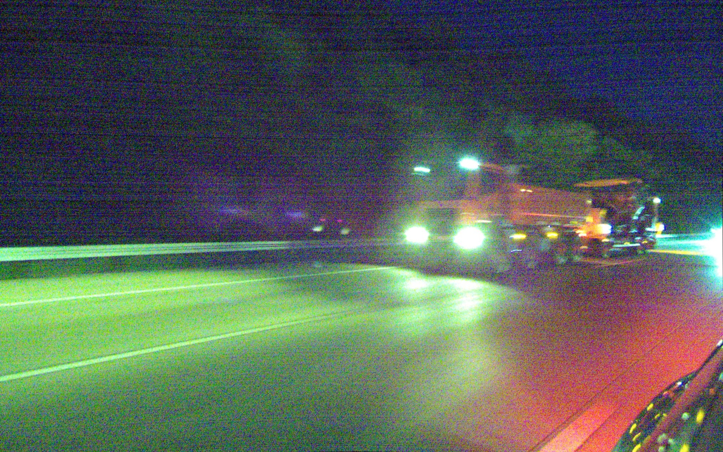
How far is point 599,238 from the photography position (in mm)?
18681

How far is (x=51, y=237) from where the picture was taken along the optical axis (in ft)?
38.3

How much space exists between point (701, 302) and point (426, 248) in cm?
695

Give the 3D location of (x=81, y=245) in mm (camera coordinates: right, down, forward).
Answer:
(-8731, 740, 11869)

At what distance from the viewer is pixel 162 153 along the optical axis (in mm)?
16765

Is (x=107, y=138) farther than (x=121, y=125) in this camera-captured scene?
No

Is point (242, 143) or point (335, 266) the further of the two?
point (242, 143)

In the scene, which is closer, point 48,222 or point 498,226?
point 498,226

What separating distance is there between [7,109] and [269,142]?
35.7 ft

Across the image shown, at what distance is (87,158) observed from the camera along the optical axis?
1369 cm

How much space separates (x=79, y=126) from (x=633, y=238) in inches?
1040

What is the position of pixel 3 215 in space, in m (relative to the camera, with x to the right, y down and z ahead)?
(-10.27, -0.18, 10.87)

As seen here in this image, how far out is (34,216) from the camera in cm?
1166

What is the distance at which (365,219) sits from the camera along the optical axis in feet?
72.4

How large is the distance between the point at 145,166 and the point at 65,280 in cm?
751

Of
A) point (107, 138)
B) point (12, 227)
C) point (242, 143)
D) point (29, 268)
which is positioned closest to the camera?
point (29, 268)

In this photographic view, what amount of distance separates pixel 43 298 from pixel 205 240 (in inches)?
297

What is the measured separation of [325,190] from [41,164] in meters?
12.1

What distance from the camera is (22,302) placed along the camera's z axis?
6538 mm

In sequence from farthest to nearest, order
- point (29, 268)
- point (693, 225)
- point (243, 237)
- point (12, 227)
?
point (693, 225) → point (243, 237) → point (12, 227) → point (29, 268)

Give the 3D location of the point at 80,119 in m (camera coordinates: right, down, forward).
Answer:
(-11.39, -4.03, 15.43)

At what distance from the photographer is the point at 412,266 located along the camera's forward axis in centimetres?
1240

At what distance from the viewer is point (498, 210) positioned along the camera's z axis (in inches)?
450
